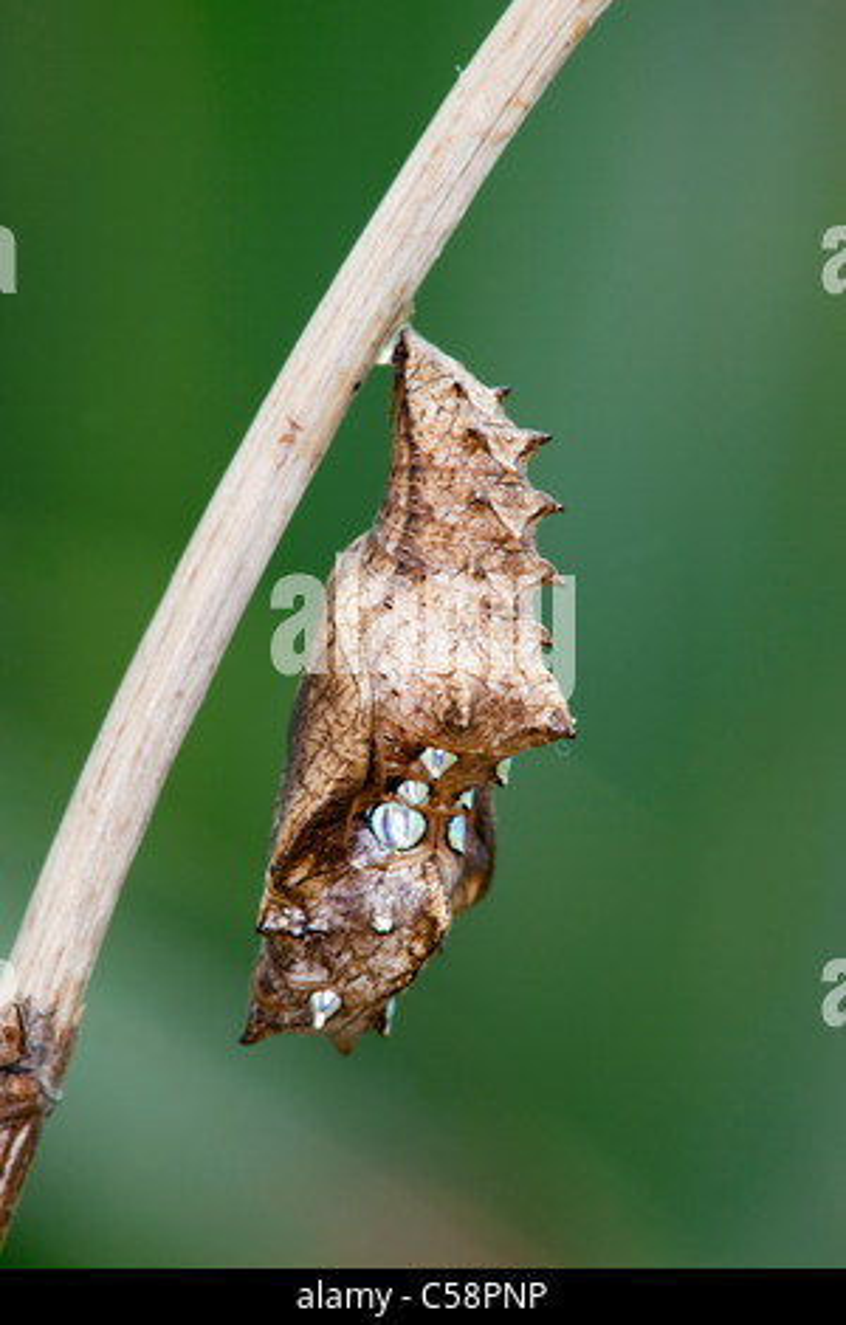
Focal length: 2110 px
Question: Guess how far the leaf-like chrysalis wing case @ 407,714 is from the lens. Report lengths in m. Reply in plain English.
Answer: About 0.068 meters.

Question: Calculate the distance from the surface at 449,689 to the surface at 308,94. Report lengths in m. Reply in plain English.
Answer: Somewhere around 0.034 meters.

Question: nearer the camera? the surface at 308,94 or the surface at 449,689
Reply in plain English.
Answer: The surface at 449,689 is the nearer one.

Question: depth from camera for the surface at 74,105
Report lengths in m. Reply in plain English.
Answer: 0.090 meters, roughly.

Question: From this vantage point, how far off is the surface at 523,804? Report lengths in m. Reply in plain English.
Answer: Maybe 0.090 meters.

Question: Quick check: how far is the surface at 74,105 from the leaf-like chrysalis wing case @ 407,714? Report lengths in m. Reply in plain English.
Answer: Around 0.037 meters, point to point.

